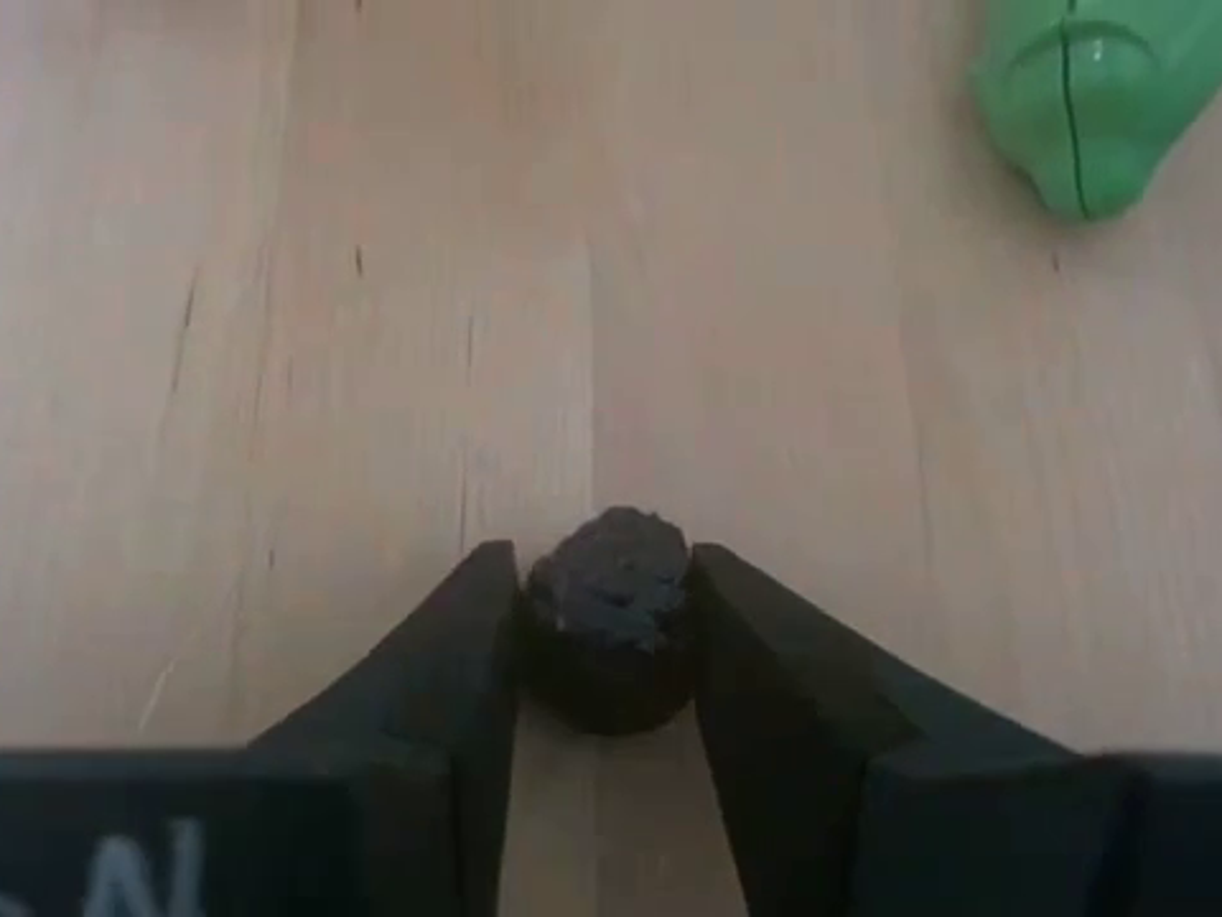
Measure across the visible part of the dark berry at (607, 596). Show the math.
True span: about 2.6 cm
Opposite edges: (603, 513), (614, 734)
Span in the image = sqrt((614 - 603)^2 + (734 - 513)^2) = 221 px
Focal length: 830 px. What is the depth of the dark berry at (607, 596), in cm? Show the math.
Depth = focal length * true span / span in the image = 830 * 2.6 / 221 = 9.8 cm
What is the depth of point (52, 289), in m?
0.12
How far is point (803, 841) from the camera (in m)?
0.07
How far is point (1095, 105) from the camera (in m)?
0.11
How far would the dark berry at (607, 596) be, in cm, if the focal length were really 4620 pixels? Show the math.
Depth = focal length * true span / span in the image = 4620 * 2.6 / 221 = 54.4 cm
